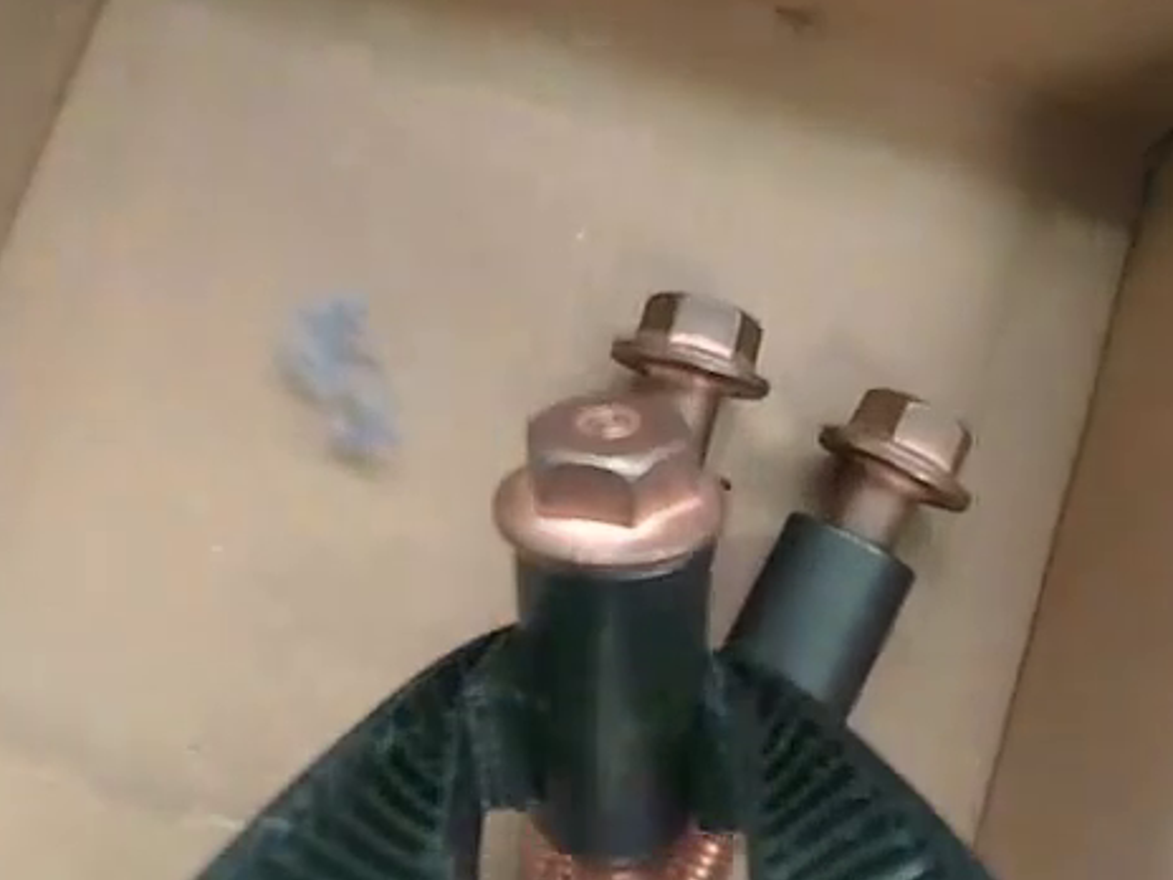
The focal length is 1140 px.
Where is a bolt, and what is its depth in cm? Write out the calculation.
Location: (693, 347)
Edge pixels: (645, 305), (738, 398)
Apparent span = sqrt((738 - 645)**2 + (398 - 305)**2) = 132 px
Actual span ~ 1.7 cm
Distance = focal length * actual span / apparent span = 1140 * 1.7 / 132 = 14.7 cm
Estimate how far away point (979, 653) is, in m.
0.154
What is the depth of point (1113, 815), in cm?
12.1
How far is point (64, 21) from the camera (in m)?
0.151
